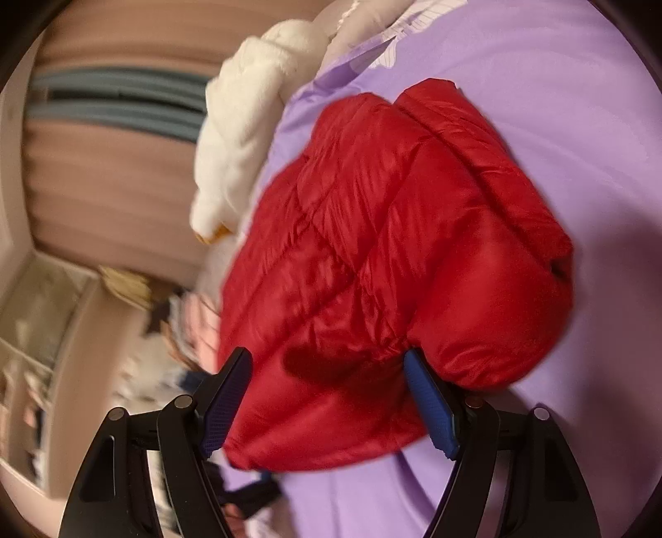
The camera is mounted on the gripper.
As seen in the photo, which lies farther from the camera: the surface at (x=178, y=87) or the surface at (x=233, y=227)?
a) the surface at (x=178, y=87)
b) the surface at (x=233, y=227)
Answer:
a
Quick one: depth of the surface at (x=385, y=413)?
a) 55 mm
b) 110 mm
Answer:
b
Is the surface at (x=136, y=389) nearer the camera than the surface at (x=196, y=250) is?
a) No
b) Yes
Answer:
b
Estimate the camera's range to the surface at (x=200, y=104).
a) 2824 mm
b) 1229 mm
c) 1863 mm
d) 811 mm
Answer:
d
In three-dimensional space, how far apart are the surface at (x=136, y=389) and the surface at (x=196, y=250)?
a) 507 mm
b) 1531 mm
c) 881 mm
d) 2660 mm
Answer:
c
Does the surface at (x=461, y=354) fall at a range of less than 40 mm from the camera?
a) No
b) Yes
Answer:
a
